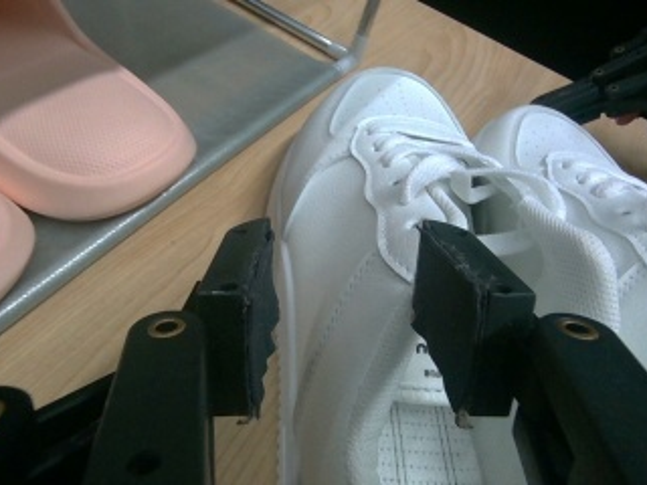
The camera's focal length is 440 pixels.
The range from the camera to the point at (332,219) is 165 mm.
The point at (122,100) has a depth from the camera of 214 mm.
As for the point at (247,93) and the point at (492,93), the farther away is the point at (492,93).
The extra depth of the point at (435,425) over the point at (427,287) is 70 mm.
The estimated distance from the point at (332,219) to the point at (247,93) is 162 mm.
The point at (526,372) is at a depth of 75 mm.
